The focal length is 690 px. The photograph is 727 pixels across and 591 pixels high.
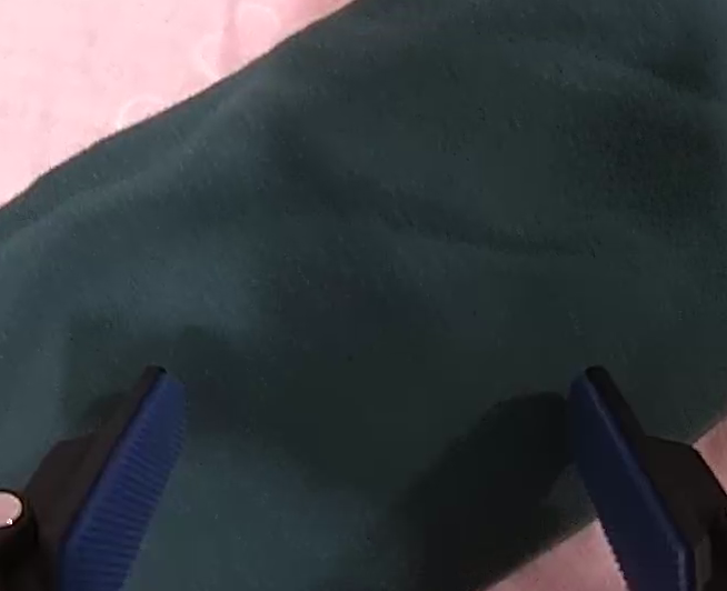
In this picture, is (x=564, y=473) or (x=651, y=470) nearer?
(x=651, y=470)

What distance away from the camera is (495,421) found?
0.131 meters

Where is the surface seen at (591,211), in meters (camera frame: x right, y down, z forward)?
(0.046, -0.016, 0.133)

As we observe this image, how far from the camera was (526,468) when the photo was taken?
130mm

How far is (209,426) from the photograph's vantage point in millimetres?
137

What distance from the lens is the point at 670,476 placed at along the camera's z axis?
0.290 feet

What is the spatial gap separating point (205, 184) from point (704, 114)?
109 millimetres

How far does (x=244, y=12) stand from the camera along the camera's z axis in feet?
0.539

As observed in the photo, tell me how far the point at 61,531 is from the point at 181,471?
5.9 cm

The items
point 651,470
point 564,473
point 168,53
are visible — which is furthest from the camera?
point 168,53

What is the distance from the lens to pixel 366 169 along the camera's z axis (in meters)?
0.138

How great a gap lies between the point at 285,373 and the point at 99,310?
1.73 inches

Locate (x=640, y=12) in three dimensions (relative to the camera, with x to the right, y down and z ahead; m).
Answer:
(0.063, -0.062, 0.135)

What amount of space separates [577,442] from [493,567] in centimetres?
3.3

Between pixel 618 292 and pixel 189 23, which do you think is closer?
pixel 618 292

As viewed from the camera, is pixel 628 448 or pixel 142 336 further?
pixel 142 336

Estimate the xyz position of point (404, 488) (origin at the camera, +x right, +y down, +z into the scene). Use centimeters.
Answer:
(0.8, 3.8, 13.2)

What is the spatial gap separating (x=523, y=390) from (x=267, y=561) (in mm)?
63

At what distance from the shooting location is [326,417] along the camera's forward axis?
0.442ft

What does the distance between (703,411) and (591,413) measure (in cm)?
3.4

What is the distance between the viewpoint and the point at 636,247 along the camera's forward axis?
13.2cm

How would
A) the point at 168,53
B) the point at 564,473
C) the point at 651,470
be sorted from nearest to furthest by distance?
the point at 651,470, the point at 564,473, the point at 168,53

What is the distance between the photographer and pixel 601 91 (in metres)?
0.134
